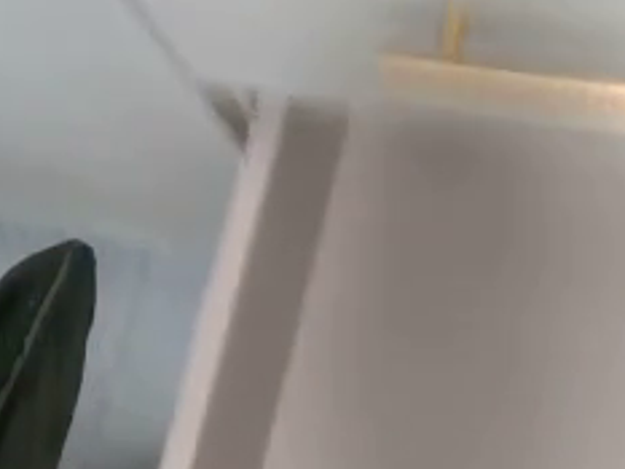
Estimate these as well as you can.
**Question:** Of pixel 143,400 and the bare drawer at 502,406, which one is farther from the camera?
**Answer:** pixel 143,400

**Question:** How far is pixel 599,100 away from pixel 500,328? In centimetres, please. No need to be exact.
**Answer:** ~28 cm

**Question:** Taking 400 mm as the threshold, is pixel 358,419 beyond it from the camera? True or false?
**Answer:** true

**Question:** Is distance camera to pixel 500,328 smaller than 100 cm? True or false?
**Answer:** true

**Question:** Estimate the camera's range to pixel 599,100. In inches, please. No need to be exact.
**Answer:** ~15 in

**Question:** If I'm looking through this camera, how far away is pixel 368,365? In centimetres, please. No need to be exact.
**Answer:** ~63 cm

